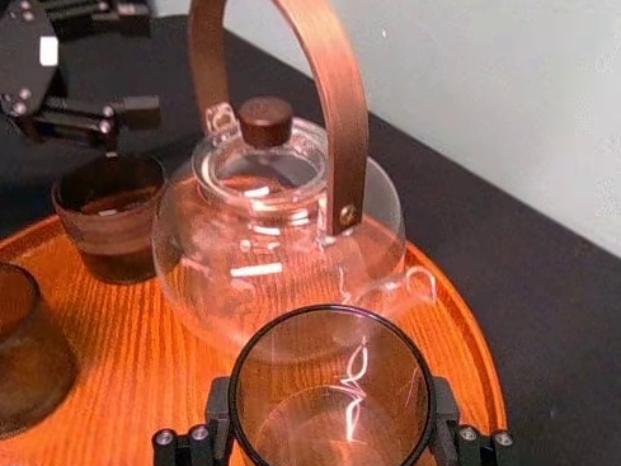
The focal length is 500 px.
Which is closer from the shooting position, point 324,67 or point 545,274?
point 324,67

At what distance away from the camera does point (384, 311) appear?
23.2cm

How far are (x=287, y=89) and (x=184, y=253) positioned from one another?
0.35m

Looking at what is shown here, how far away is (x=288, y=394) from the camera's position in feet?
0.65

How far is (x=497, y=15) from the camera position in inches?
14.14

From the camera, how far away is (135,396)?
261mm

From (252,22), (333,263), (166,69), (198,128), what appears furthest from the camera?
(252,22)

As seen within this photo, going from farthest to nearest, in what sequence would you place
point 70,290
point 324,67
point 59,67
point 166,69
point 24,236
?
point 166,69 → point 24,236 → point 70,290 → point 59,67 → point 324,67

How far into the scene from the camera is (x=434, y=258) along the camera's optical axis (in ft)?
1.12

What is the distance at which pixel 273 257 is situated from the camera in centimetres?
23.6

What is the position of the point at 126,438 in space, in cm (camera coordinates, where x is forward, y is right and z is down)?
(24.2, -9.0, 10.1)

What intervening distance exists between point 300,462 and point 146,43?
0.64 metres

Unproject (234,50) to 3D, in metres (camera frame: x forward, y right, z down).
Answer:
(0.655, -0.099, -0.238)

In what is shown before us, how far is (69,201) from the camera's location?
315mm

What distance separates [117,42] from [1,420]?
0.58 meters

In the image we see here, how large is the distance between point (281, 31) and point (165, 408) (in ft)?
1.60

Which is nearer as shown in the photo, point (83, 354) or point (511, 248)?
point (83, 354)

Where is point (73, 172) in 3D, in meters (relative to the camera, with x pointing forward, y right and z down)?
(0.322, -0.153, -0.039)

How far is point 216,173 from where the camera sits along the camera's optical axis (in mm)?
253

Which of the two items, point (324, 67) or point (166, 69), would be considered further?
point (166, 69)

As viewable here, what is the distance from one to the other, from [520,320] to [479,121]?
18.1 centimetres

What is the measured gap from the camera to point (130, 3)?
908 millimetres

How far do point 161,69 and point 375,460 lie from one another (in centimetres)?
55.1
